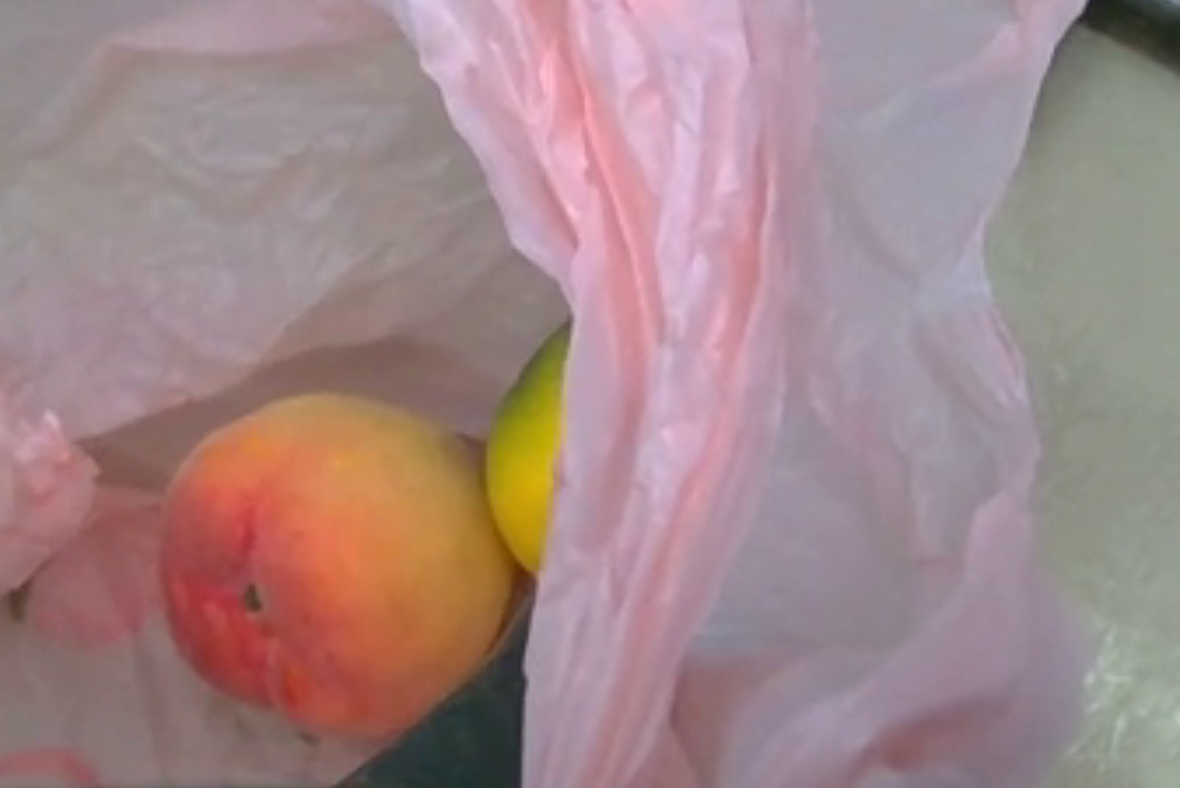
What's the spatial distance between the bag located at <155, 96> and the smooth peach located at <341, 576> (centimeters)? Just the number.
10.5
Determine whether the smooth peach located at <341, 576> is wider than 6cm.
Yes.
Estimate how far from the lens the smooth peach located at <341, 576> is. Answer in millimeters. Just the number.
317
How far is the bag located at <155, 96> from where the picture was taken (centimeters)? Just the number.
30.3
